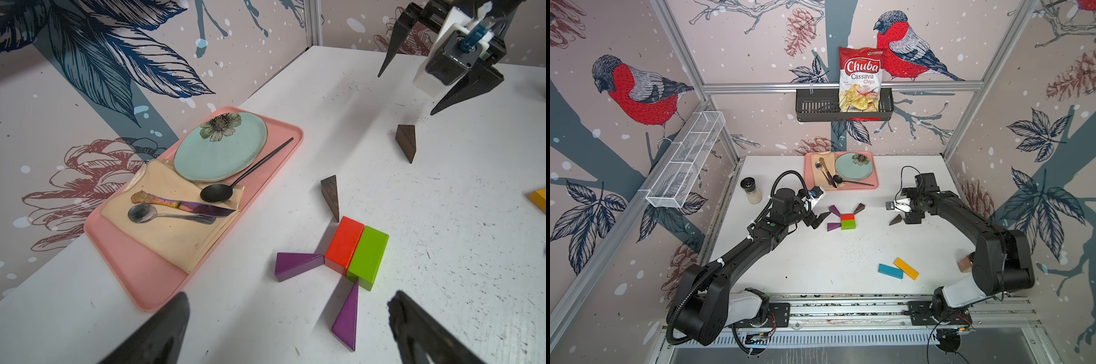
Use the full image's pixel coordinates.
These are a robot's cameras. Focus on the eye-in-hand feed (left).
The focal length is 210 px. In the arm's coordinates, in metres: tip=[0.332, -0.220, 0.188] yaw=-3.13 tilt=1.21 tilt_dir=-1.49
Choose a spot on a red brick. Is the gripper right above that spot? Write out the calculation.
Red brick: at (344, 245)
Going straight down, the gripper lands at: (320, 347)
Error right in the image: about 0.041 m
Error up in the image: about 0.092 m
Image right, in the arm's axes = (cos(yaw), sin(yaw)) = (cos(-3.13), sin(-3.13)) = (-1.000, -0.012)
Image up, in the arm's axes = (-sin(yaw), cos(yaw)) = (0.012, -1.000)
Move = error right * image right + error up * image up = 0.041 * (-1.000, -0.012) + 0.092 * (0.012, -1.000) = (-0.040, -0.092) m
Target = tip + move = (0.332, -0.220) + (-0.040, -0.092) = (0.292, -0.312) m
Distance to move = sqrt((-0.040)^2 + (-0.092)^2) = 0.100 m
Lined up (within 0.02 m)? 0.100 >= 0.02, so no
